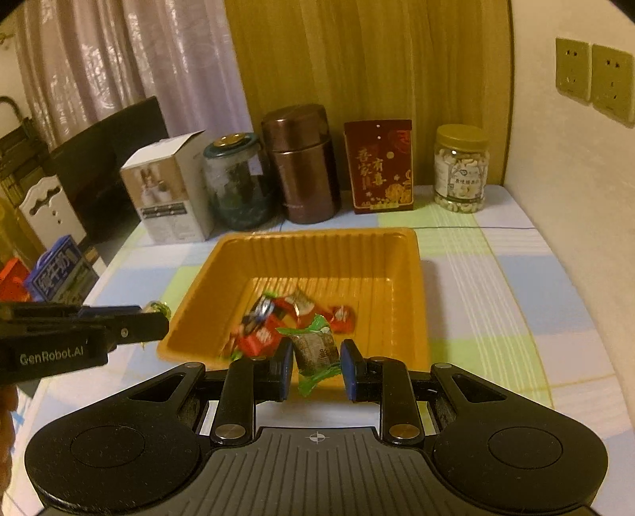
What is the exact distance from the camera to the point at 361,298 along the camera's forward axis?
373 millimetres

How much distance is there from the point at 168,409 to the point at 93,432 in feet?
0.069

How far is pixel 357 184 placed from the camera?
0.471 meters

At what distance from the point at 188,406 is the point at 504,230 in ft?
1.660

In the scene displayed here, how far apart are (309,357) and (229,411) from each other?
72mm

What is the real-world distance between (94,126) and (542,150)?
0.986 meters

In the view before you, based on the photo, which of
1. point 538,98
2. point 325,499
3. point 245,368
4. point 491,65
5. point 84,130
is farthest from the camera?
point 84,130

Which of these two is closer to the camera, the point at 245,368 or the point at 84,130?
the point at 245,368

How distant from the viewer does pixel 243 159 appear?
0.447 metres

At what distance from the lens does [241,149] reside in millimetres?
437

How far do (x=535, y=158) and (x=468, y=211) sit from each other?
0.546ft

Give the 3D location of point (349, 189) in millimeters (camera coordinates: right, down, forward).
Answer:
(57, -160, 546)

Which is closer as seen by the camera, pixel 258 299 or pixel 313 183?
pixel 258 299

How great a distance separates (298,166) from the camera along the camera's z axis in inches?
17.70

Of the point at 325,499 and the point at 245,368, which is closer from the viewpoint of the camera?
the point at 325,499

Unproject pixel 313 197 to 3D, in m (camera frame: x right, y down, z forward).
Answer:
(-0.009, -0.130, 0.487)

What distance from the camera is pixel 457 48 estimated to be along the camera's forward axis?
0.358 m

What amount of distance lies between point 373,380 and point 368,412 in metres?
0.203

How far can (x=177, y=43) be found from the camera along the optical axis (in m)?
0.951

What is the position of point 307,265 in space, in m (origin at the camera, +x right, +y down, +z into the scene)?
(-0.016, -0.012, 0.404)

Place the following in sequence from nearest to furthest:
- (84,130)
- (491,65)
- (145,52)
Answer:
(491,65) < (84,130) < (145,52)

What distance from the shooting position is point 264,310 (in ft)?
1.183

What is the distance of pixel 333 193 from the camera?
501mm
